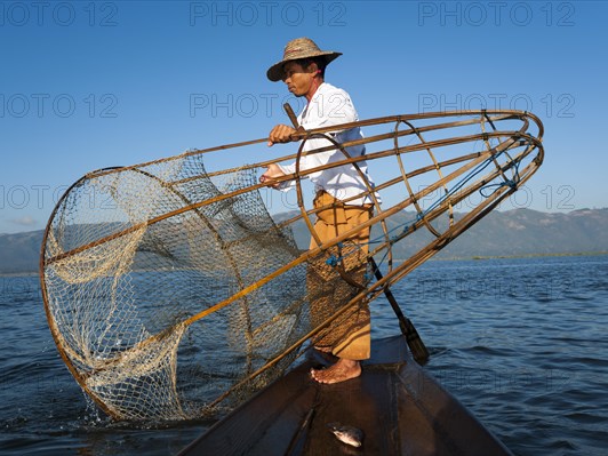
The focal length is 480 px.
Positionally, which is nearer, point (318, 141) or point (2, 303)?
point (318, 141)

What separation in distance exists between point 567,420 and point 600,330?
5.50 m

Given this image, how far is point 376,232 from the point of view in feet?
17.5

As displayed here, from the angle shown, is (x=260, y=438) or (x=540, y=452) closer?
(x=260, y=438)

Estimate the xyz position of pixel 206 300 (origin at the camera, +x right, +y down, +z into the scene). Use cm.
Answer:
(-80, 59, 392)

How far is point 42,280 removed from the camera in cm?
367

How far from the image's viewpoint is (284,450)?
243cm

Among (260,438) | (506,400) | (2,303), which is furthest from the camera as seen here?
(2,303)

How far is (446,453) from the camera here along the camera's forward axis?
2.27 meters

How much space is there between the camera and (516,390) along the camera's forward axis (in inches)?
205

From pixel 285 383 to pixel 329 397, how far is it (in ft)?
1.29

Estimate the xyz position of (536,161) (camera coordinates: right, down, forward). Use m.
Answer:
(1.80, -0.51, 3.74)

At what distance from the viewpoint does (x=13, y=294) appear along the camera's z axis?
25.1 m

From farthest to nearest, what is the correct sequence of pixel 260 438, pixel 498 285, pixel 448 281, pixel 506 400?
pixel 448 281 → pixel 498 285 → pixel 506 400 → pixel 260 438

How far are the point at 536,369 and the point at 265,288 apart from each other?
4.03m

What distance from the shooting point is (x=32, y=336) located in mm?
9927

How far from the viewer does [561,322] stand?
9893mm

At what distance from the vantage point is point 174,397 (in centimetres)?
366

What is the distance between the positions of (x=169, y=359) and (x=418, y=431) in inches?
71.5

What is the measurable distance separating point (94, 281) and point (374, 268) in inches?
93.8

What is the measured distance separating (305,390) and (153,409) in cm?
128

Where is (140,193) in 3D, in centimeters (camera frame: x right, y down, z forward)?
(-129, -27, 379)
